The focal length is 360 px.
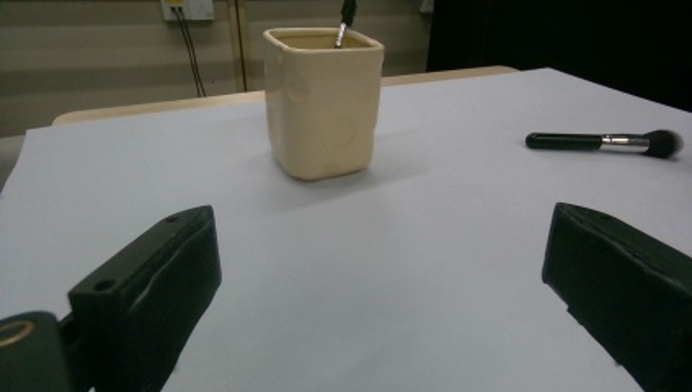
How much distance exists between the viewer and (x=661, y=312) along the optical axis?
63mm

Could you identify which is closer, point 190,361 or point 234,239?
point 190,361

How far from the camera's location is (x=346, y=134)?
290mm

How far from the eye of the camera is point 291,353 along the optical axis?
179 millimetres

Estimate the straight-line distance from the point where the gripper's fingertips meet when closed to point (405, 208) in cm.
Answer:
17.6

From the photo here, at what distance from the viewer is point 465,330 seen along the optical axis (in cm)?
19.6

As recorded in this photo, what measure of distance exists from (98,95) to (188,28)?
1.291 ft

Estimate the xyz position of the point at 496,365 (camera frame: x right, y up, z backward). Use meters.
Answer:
(0.077, -0.086, -0.180)

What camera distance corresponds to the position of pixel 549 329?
199mm

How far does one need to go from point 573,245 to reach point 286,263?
0.576 ft

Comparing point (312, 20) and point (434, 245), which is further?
point (312, 20)

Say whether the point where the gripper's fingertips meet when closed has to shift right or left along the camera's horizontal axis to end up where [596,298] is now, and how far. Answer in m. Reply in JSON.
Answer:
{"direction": "right", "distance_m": 0.046}

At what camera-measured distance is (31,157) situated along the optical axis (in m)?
0.319

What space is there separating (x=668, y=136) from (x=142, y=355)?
49.9cm

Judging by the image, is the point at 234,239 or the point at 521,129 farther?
the point at 521,129

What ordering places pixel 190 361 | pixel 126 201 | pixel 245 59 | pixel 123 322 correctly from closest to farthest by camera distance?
pixel 123 322 < pixel 190 361 < pixel 126 201 < pixel 245 59

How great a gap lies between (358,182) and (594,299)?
243mm

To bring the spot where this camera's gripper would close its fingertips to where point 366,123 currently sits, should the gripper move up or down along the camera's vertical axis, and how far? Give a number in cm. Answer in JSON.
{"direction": "up", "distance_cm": 6.7}

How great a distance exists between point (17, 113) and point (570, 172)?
153.4cm

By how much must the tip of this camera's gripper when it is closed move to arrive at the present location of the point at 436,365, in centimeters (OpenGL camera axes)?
(3.6, -7.8, -6.5)

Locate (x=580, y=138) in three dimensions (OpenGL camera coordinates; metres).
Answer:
(0.254, 0.063, -0.383)

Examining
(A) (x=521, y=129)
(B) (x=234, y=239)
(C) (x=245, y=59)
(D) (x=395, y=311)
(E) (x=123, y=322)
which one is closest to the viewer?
(E) (x=123, y=322)

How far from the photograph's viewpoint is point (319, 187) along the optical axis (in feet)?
0.997

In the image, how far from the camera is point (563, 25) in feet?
3.740

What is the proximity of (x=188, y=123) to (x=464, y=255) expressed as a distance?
31.7 cm

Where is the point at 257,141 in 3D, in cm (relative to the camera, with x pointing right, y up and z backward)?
(-9.3, 5.6, -36.6)

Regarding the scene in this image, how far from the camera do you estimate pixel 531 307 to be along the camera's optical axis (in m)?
0.211
